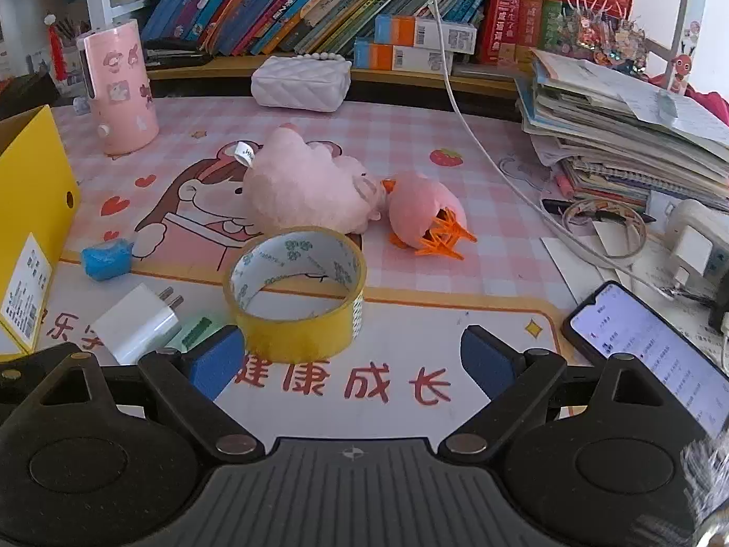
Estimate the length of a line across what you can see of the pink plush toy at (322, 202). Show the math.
True size: about 10.0 cm
Edges: (252, 165), (366, 226)
Apparent size = sqrt((366 - 252)^2 + (226 - 165)^2) = 129 px
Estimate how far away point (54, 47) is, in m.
0.518
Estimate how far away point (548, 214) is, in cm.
33.7
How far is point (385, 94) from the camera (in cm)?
55.9
